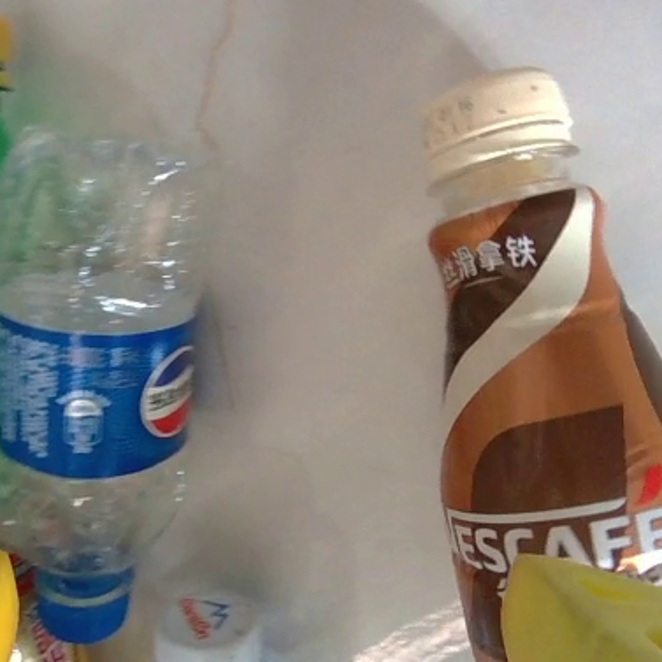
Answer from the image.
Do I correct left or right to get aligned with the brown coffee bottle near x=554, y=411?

right

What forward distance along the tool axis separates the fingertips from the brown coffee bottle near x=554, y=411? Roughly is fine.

~5 cm

